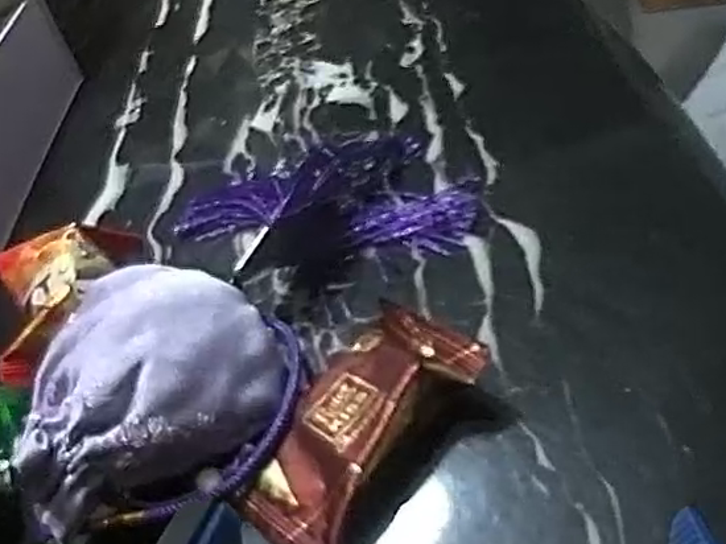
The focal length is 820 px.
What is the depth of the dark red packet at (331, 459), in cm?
20.0
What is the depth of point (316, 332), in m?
0.225
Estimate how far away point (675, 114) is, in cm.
26.1
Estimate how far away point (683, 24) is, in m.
1.605
